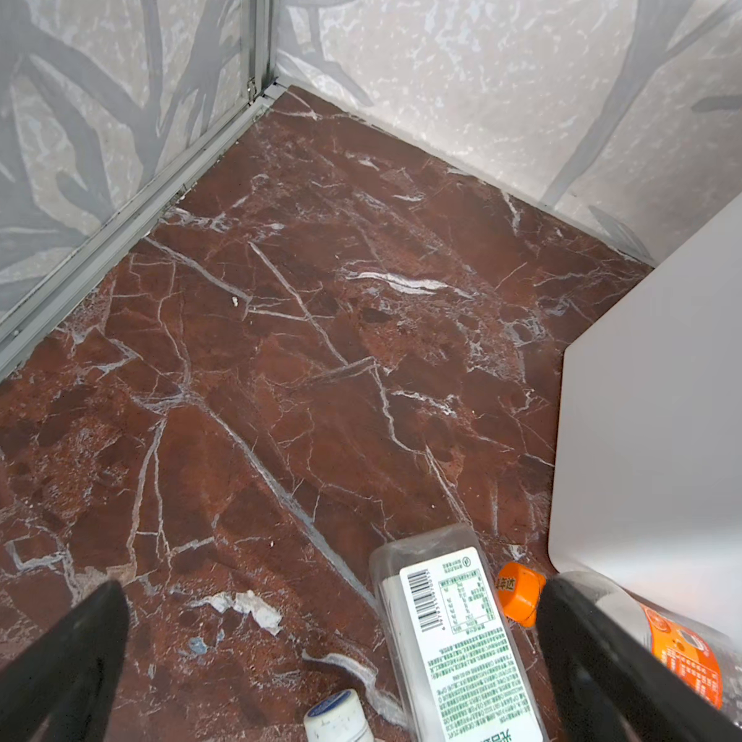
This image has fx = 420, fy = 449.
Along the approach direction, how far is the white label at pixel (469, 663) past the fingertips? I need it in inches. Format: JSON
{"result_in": 2.9}

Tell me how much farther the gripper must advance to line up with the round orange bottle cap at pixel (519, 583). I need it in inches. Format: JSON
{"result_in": 4.2}

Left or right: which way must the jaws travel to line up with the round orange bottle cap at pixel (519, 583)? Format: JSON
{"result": "right"}

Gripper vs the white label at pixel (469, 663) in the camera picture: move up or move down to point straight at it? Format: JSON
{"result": "down"}

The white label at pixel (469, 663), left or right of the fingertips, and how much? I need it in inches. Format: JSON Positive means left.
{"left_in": -3.0}

